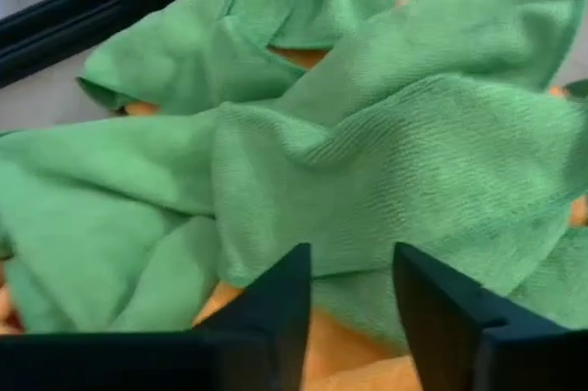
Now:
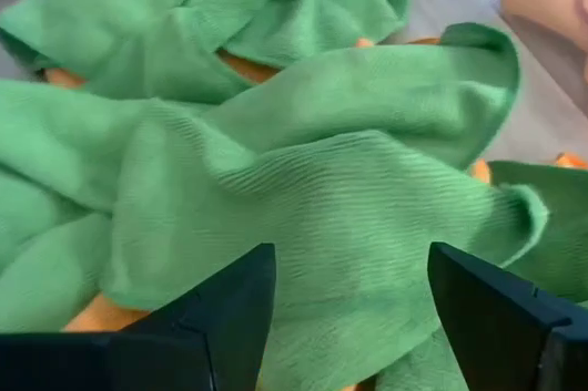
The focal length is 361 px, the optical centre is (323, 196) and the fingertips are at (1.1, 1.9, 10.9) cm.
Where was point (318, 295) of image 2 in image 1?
[424, 237]
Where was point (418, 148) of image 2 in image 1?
[491, 80]
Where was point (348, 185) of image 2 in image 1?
[430, 128]
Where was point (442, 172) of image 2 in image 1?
[521, 96]
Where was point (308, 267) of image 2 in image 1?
[409, 213]
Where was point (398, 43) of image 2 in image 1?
out of view
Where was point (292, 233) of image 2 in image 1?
[385, 185]
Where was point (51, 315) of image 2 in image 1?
[185, 306]
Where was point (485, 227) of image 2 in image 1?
[580, 141]
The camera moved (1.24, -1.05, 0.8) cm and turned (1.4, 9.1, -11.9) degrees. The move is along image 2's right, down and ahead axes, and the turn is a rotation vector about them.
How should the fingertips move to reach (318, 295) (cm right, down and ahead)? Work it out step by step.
In image 1: (424, 237)
Lens distortion: small
Corrected for the turn = (424, 237) rotated by (-1.4, -9.1, 11.9) degrees = (354, 258)
Parallax in y = 258 - 295 = -37 px
Pixels from centre = 258 - 196 = 62 px
Depth = (focal length · move down - pixels from centre · move ahead) / parallax = (361 · (-1.05) - 62 · 0.8) / (-37) = (-379.05 - 49.6) / (-37) = -428.65 / (-37) = 11.6 cm
Right of the camera = (x - centre x) · depth / focal length = (318 - 323) · 11.6 / 361 = -0.2 cm
Down from the camera = (y - centre y) · depth / focal length = (295 - 196) · 11.6 / 361 = 3.2 cm
From the fingertips = (right, down, depth) - fingertips = (-0.2, 3.2, 11.6) - (1.1, 1.9, 10.9) = (-1.3, 1.3, 0.7) cm
Between the fingers? maybe
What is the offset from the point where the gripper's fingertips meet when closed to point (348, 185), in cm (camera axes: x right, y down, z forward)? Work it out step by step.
In image 1: (430, 128)
Lens distortion: small
Corrected for the turn = (430, 128) rotated by (-1.4, -9.1, 11.9) degrees = (380, 156)
Parallax in x = 380 - 348 = 32 px
Pixels from centre = 380 - 323 = 57 px
Depth = (focal length · move right - pixels from centre · move ahead) / parallax = (361 · 1.24 - 57 · 0.8) / 32 = (447.64 - 45.6) / 32 = 402.04 / 32 = 12.6 cm
Right of the camera = (x - centre x) · depth / focal length = (348 - 323) · 12.6 / 361 = 0.9 cm
Down from the camera = (y - centre y) · depth / focal length = (185 - 196) · 12.6 / 361 = -0.4 cm
From the fingertips = (right, down, depth) - fingertips = (0.9, -0.4, 12.6) - (1.1, 1.9, 10.9) = (-0.2, -2.3, 1.7) cm
Between the fingers? no
